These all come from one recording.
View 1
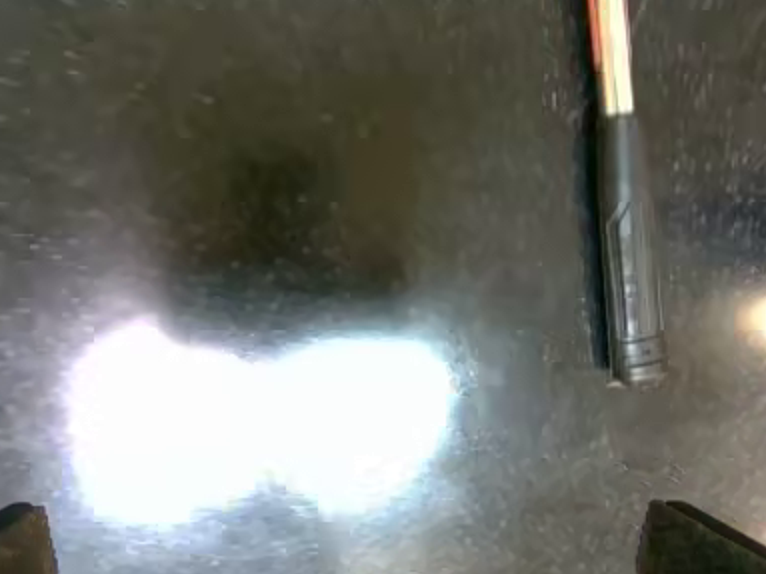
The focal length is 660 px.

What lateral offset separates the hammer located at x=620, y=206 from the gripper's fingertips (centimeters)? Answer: 8.0 centimetres right
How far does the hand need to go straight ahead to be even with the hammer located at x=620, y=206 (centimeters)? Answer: ~11.6 centimetres
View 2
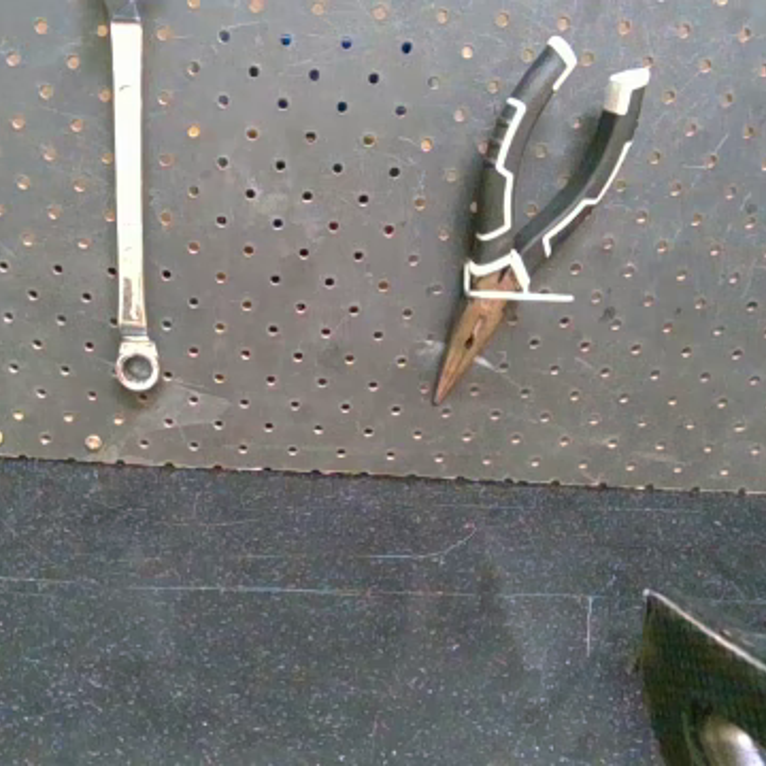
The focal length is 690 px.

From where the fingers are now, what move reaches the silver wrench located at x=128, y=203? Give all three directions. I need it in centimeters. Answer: 8.8 centimetres left, 0.8 centimetres up, 24.1 centimetres forward
